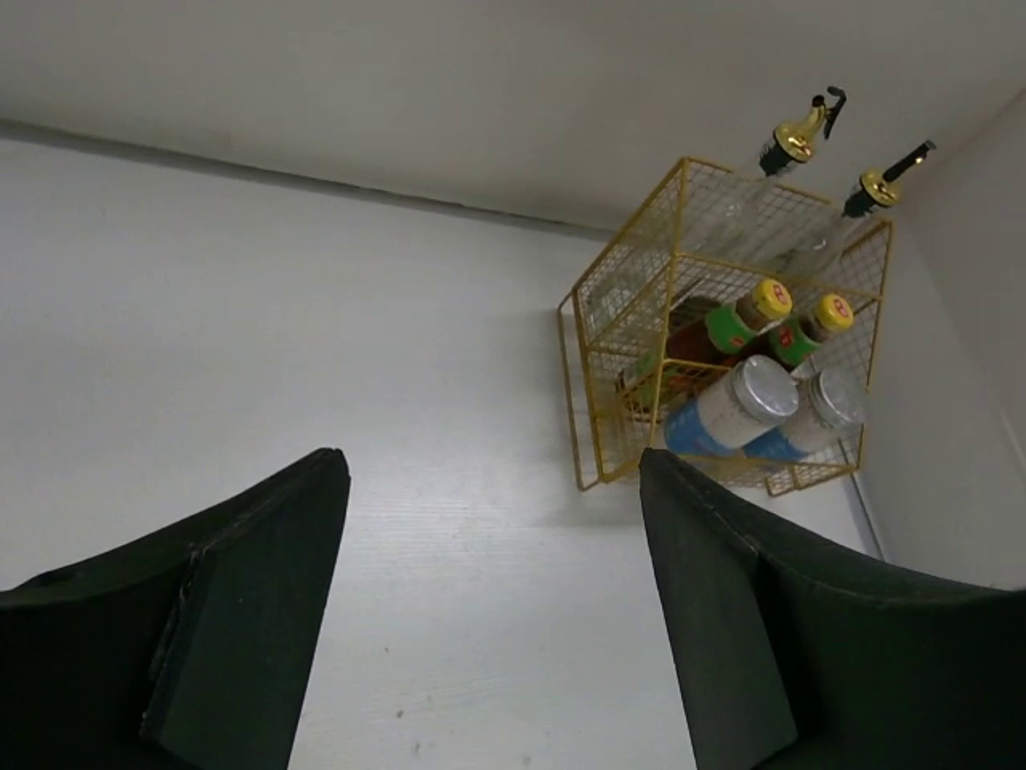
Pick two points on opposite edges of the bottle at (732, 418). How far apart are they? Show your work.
Physical size ≈ 5.6 cm
Endpoints: (709, 387), (750, 441)
Size in the image = sqrt((750 - 709)^2 + (441 - 387)^2) = 68 px
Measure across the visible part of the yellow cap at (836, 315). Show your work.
Physical size ≈ 3.4 cm
Endpoints: (820, 299), (849, 328)
Size in the image = sqrt((849 - 820)^2 + (328 - 299)^2) = 41 px
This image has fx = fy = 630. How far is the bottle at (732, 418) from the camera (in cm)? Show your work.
Depth = focal length * physical size / size in the image = 630 * 5.6 / 68 = 51.9 cm
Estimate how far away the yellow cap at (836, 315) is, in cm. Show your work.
Depth = focal length * physical size / size in the image = 630 * 3.4 / 41 = 52.2 cm
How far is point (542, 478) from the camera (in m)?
0.604
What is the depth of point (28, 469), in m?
0.436
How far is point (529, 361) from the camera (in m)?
0.657
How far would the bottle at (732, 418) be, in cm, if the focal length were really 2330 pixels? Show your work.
Depth = focal length * physical size / size in the image = 2330 * 5.6 / 68 = 191.9 cm
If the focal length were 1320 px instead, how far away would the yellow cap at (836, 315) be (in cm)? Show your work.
Depth = focal length * physical size / size in the image = 1320 * 3.4 / 41 = 109.5 cm
